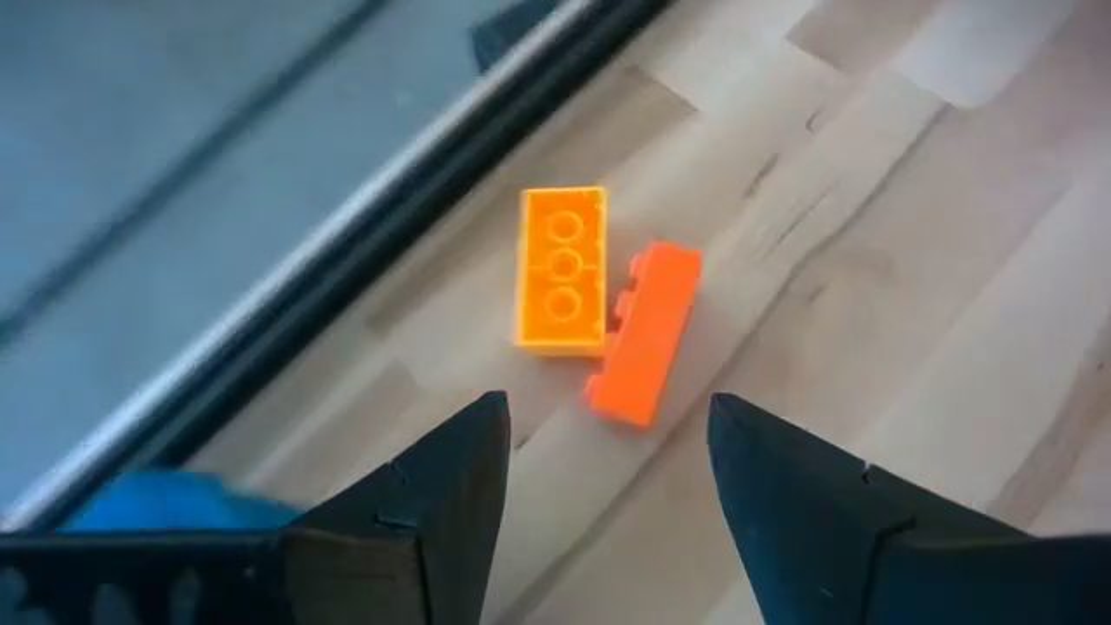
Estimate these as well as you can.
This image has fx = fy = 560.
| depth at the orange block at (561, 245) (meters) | 0.217 |
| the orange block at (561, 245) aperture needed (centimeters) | 3.3 |
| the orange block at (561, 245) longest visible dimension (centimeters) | 6.6 |
